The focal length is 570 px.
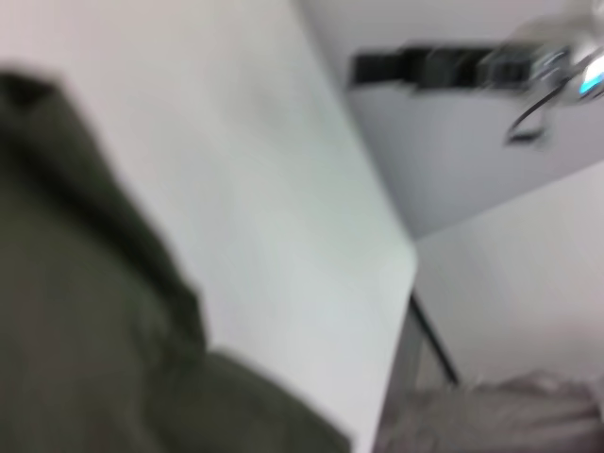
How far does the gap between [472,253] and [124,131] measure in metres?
1.916

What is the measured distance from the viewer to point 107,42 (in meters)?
0.323

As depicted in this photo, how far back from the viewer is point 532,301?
2087 mm

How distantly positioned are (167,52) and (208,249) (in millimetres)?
138

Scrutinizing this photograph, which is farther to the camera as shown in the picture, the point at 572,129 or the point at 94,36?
the point at 572,129

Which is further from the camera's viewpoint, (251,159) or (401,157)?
(401,157)

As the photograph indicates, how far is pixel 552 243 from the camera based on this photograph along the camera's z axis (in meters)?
1.985

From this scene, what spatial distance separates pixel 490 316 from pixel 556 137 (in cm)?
159.2

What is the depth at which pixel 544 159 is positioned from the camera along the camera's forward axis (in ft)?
2.278

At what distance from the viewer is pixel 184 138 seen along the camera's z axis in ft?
1.186

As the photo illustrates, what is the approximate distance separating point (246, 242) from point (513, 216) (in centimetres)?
179.4

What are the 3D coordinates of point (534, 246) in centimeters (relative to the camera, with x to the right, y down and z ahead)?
(82.7, 5.8, 200.7)

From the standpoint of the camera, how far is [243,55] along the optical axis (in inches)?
19.17

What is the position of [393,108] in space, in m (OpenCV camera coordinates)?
(0.122, -0.154, 0.724)

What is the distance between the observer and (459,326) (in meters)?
2.203

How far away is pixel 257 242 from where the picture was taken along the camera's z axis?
0.388 meters

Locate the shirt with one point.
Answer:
[86, 330]
